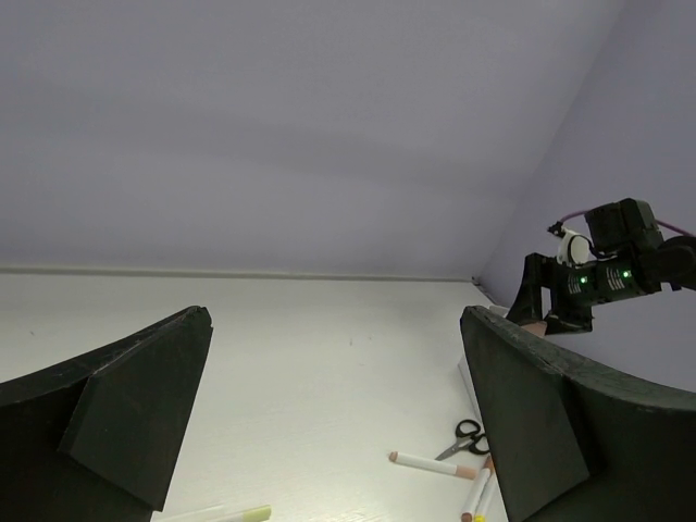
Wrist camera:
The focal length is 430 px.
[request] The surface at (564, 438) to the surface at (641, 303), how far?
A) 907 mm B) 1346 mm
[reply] A)
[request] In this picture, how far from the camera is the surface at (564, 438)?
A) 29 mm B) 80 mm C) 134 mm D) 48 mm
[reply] B)
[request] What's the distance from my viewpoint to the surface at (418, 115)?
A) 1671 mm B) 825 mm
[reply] B)
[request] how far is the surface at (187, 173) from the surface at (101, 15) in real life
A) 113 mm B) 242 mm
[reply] B)
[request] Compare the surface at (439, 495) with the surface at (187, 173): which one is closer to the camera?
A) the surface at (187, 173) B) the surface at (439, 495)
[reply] B)
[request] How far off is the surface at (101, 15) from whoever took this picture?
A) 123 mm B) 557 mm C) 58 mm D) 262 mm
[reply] B)
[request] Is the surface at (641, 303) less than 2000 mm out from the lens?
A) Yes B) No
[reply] A)
